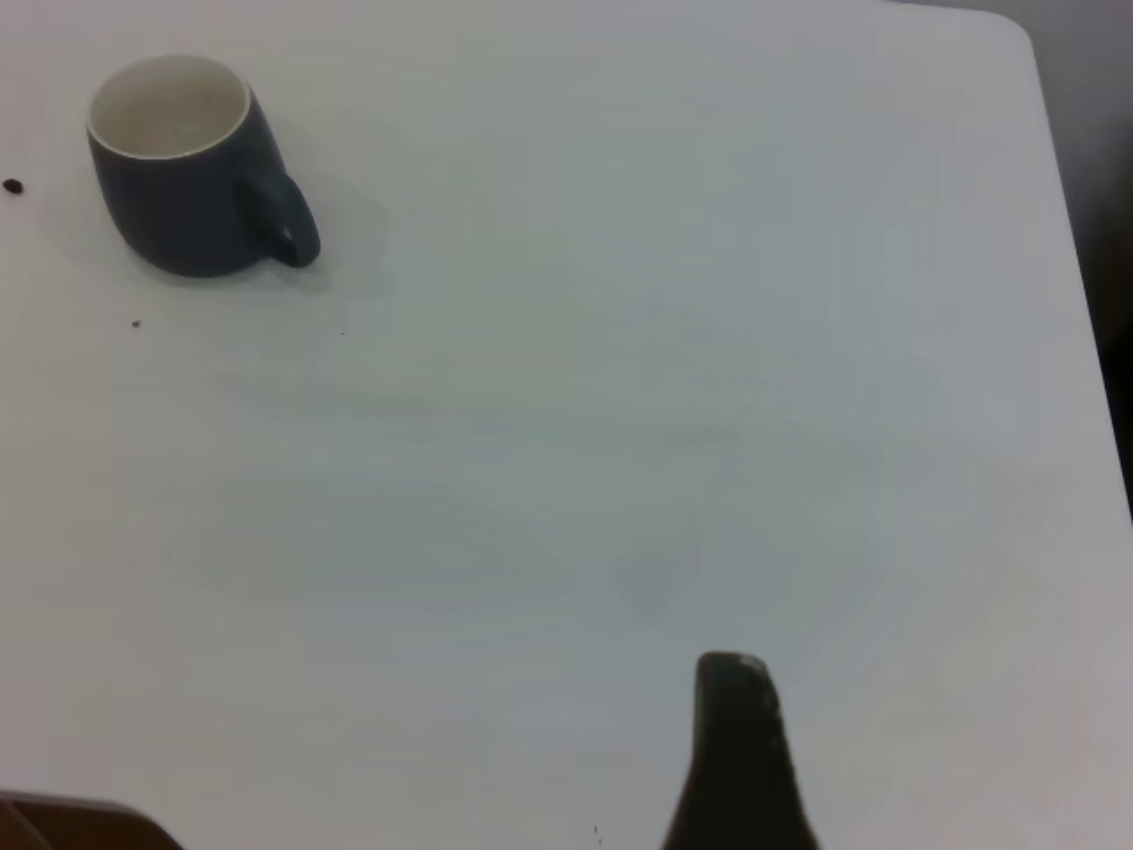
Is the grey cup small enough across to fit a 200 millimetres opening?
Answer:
yep
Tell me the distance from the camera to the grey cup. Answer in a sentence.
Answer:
The distance from the camera to the grey cup is 533 millimetres.
